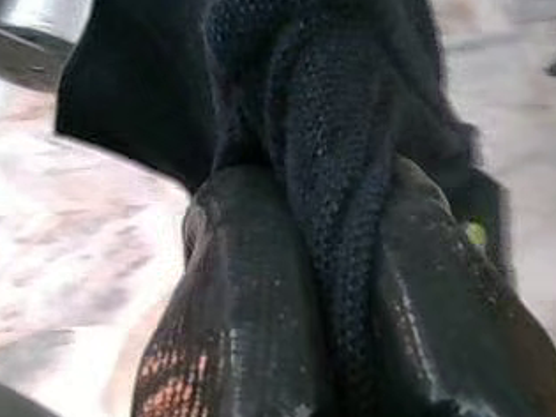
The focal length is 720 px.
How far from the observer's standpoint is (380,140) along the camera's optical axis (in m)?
0.072

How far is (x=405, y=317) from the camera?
58 mm

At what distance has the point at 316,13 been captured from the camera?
0.077 meters

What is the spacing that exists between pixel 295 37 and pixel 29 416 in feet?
1.247

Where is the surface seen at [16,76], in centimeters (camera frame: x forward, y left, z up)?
(30.4, 11.2, 5.6)

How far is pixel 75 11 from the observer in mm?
285

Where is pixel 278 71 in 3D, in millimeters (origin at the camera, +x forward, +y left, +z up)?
(75, 0, 14)

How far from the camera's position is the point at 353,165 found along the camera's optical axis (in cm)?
6.8

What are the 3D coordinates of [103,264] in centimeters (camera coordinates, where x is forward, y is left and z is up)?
(125.1, 30.9, -9.9)

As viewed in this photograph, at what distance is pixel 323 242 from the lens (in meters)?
0.065

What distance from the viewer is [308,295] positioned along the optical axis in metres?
0.061

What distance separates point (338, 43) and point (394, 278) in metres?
0.029

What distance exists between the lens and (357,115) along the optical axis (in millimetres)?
72

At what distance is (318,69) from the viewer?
7.5 centimetres
